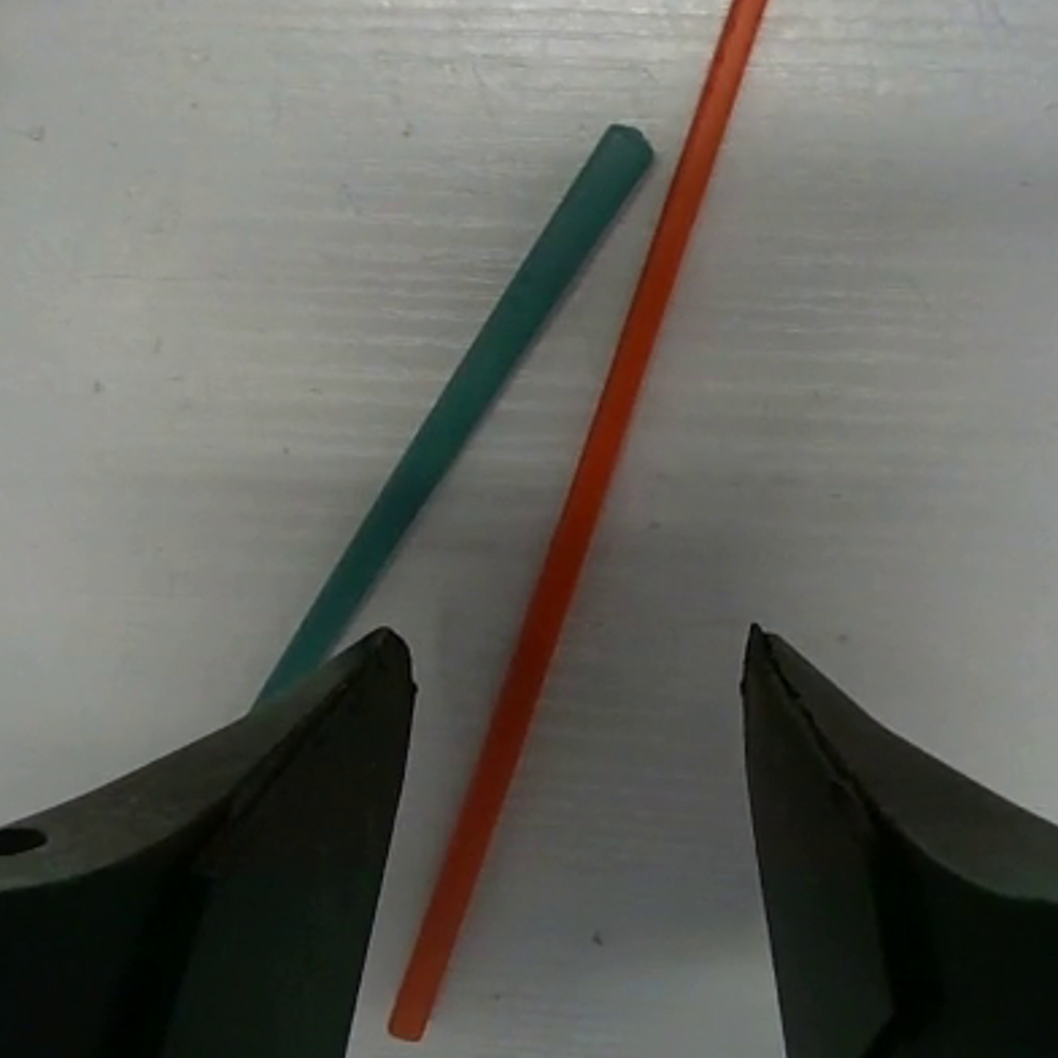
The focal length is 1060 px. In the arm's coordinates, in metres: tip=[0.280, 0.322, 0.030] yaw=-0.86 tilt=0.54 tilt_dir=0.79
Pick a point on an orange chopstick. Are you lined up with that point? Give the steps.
Orange chopstick: pixel (551, 595)
Going straight down, the gripper lands at: (586, 613)
Error right in the picture: about -0.005 m
Error up in the picture: about 0.003 m
Picture right, in the arm's axes = (cos(yaw), sin(yaw)) = (cos(-0.86), sin(-0.86)) = (0.652, -0.758)
Picture up, in the arm's axes = (-sin(yaw), cos(yaw)) = (0.758, 0.652)
Move = error right * picture right + error up * picture up = -0.005 * (0.652, -0.758) + 0.003 * (0.758, 0.652) = (-0.001, 0.006) m
Target = tip + move = (0.280, 0.322) + (-0.001, 0.006) = (0.279, 0.328) m
Distance to move = sqrt((-0.001)^2 + 0.006^2) = 0.006 m
Lined up (within 0.02 m)? 0.006 < 0.02, so yes
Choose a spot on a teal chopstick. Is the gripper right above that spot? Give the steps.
Teal chopstick: pixel (616, 163)
Going straight down, the gripper lands at: (586, 613)
Error right in the picture: about 0.005 m
Error up in the picture: about 0.066 m
Picture right, in the arm's axes = (cos(yaw), sin(yaw)) = (cos(-0.86), sin(-0.86)) = (0.652, -0.758)
Picture up, in the arm's axes = (-sin(yaw), cos(yaw)) = (0.758, 0.652)
Move = error right * picture right + error up * picture up = 0.005 * (0.652, -0.758) + 0.066 * (0.758, 0.652) = (0.053, 0.039) m
Target = tip + move = (0.280, 0.322) + (0.053, 0.039) = (0.333, 0.361) m
Distance to move = sqrt(0.053^2 + 0.039^2) = 0.066 m
Lined up (within 0.02 m)? 0.066 >= 0.02, so no
